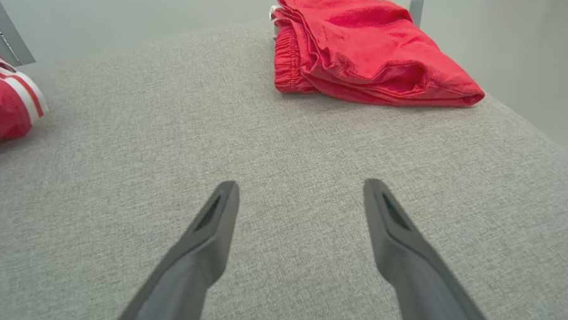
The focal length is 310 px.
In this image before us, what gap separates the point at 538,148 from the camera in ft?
0.715

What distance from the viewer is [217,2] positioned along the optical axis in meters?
0.710

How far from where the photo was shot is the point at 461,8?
178.0 centimetres

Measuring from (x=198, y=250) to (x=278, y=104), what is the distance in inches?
7.59

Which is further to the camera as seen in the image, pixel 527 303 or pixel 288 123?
pixel 288 123

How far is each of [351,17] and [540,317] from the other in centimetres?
27.8

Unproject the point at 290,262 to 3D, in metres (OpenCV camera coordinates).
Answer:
(0.003, 0.054, 0.163)

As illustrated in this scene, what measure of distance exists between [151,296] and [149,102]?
0.233m

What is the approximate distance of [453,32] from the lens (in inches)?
60.90

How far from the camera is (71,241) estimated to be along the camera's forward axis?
17.4 centimetres

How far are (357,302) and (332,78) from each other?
0.156 m

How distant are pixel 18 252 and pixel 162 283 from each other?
0.159 meters

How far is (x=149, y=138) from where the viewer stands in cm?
23.2

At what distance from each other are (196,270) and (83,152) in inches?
7.69

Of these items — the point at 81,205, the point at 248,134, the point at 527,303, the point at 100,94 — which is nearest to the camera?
the point at 527,303

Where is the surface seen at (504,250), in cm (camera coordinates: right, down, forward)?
(11.9, 4.9, 16.5)

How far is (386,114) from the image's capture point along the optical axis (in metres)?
0.246

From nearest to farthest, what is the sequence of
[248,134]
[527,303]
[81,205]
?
[527,303]
[81,205]
[248,134]

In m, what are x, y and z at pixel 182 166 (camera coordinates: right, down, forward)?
(-0.068, 0.005, 0.210)

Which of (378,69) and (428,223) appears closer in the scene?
(428,223)

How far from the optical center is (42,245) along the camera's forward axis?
0.565 ft

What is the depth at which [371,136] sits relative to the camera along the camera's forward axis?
227mm

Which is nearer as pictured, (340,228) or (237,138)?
(340,228)
